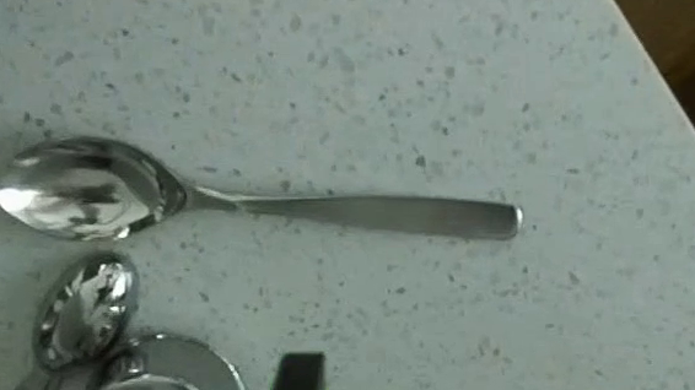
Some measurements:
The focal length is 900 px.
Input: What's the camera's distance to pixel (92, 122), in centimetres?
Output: 29.7
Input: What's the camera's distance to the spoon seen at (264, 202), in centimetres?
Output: 29.6
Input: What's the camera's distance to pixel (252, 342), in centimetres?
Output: 30.8
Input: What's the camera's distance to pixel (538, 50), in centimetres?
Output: 28.2
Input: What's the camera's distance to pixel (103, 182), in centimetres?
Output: 28.4
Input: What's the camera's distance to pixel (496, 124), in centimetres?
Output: 28.7
